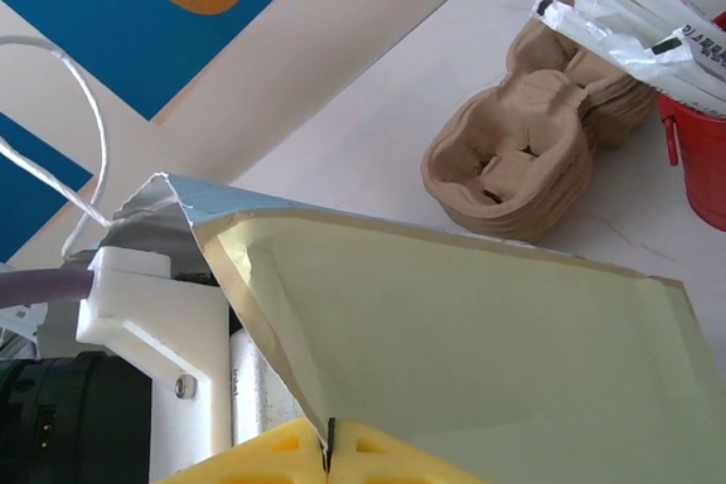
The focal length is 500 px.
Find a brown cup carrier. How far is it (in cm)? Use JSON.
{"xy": [506, 167], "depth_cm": 40.0}
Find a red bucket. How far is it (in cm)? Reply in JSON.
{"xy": [698, 134], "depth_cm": 27.5}
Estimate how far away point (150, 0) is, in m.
0.626
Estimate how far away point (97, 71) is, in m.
0.660
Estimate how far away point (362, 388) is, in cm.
11.3
